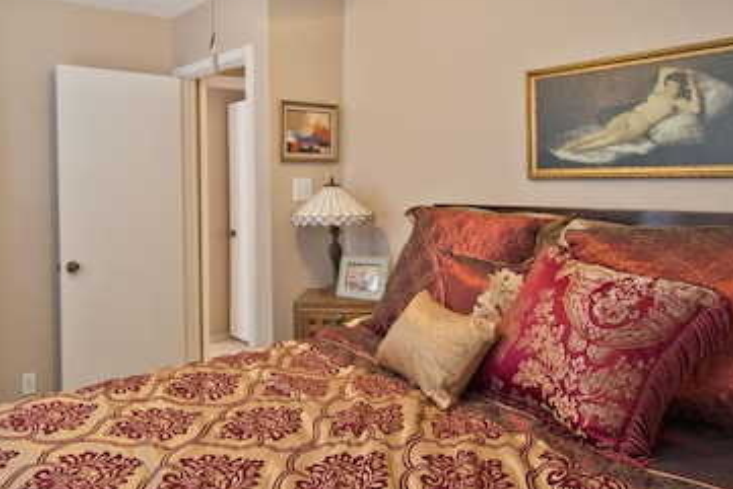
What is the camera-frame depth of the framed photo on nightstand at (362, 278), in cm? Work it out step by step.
Edge pixels: (337, 278), (387, 278)
Physical span parallel to the image plane ≈ 25.1 cm
Span in pixels = 387 - 337 = 50 px
Focal length ≈ 570 px
Depth = focal length × physical span / span in pixels = 570 × 25.1 / 50 = 286.1 cm
